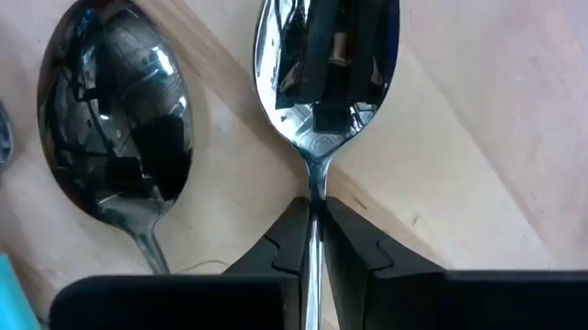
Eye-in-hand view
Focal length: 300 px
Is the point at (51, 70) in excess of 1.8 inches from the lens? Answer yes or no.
Yes
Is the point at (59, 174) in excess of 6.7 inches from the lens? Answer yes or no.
No
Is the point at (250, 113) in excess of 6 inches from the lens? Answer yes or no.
No
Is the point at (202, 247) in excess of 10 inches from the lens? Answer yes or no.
No
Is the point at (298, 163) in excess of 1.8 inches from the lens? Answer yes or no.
Yes
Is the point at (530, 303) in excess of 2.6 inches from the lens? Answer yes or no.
No
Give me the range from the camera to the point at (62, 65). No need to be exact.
Around 3 inches.
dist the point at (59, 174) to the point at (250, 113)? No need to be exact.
Roughly 2 inches in a straight line.
